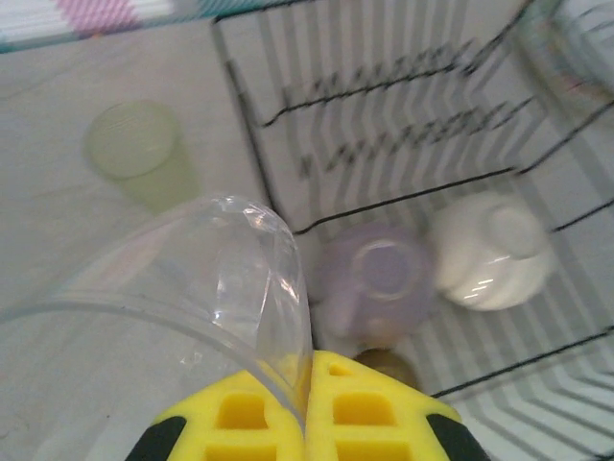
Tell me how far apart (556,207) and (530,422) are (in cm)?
22.9

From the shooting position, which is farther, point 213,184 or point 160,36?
point 160,36

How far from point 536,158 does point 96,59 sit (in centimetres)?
57.1

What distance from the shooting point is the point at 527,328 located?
373mm

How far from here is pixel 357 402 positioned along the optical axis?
0.232 feet

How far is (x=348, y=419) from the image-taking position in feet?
0.233

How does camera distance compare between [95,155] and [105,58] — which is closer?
[95,155]

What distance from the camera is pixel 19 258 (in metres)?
0.399

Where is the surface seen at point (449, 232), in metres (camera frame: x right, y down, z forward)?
(0.131, 0.001, 0.333)

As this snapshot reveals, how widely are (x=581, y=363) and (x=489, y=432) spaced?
0.116m

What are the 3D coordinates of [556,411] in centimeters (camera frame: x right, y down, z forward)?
(23.8, 16.7, 34.7)

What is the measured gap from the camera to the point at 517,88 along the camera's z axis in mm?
477

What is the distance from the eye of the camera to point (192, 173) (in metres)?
0.434

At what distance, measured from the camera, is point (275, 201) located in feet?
1.386

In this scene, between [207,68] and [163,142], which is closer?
[163,142]

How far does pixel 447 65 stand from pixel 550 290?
11.95 inches

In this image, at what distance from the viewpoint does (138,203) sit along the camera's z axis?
421 millimetres

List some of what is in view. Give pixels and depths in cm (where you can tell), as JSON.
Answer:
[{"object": "clear cup", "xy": [191, 279]}, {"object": "pale yellow-green cup", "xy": [134, 143], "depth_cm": 31.9}]
